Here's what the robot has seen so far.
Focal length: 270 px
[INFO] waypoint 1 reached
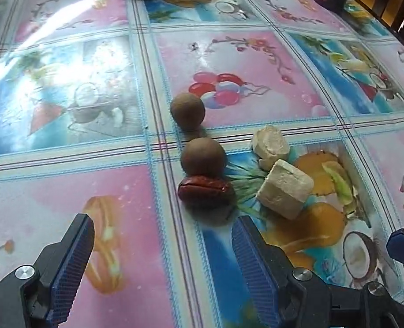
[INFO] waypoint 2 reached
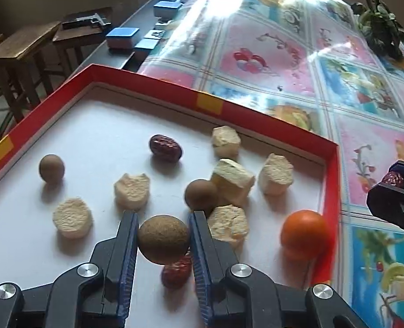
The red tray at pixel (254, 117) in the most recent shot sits 24 cm from the camera.
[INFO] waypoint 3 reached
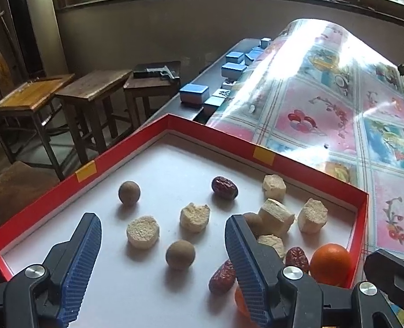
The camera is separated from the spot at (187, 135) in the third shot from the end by 18 cm.
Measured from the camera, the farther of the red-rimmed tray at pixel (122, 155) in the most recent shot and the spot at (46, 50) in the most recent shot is the spot at (46, 50) in the most recent shot.
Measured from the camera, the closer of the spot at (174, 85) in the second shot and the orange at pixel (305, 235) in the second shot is the orange at pixel (305, 235) in the second shot.
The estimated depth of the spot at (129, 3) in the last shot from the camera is 139 cm.
